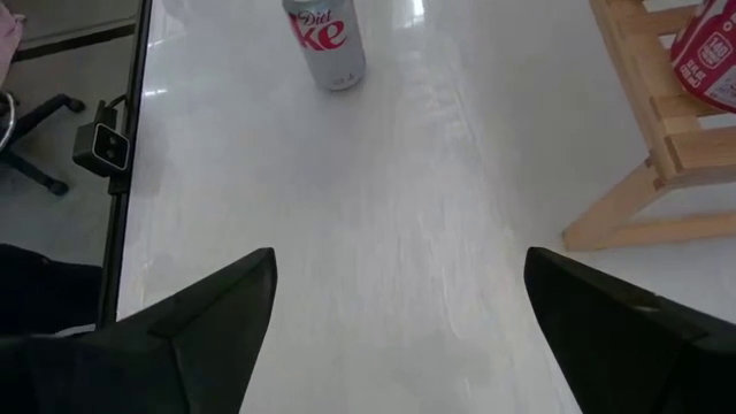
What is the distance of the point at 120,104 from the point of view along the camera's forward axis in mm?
473

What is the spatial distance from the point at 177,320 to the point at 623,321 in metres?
0.083

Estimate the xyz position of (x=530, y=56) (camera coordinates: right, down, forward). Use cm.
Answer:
(18.2, -16.7, 41.5)

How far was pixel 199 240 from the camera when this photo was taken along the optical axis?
1.305ft

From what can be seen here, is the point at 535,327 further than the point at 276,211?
No

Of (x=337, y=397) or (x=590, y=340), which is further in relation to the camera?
(x=337, y=397)

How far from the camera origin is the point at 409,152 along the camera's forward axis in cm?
39.6

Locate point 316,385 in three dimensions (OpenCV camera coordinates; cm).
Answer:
(-4.4, 15.7, 32.9)

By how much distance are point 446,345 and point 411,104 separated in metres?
0.253

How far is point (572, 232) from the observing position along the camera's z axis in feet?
1.054

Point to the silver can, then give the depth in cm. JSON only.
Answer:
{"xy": [328, 40], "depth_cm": 36.5}

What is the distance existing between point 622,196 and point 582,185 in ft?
0.404

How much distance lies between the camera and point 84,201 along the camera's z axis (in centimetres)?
152.4

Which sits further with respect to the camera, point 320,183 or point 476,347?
point 320,183

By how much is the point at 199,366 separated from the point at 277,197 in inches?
13.52

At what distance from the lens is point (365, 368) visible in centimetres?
32.8

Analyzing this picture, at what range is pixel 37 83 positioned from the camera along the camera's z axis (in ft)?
6.029

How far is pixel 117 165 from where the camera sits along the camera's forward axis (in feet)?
1.381
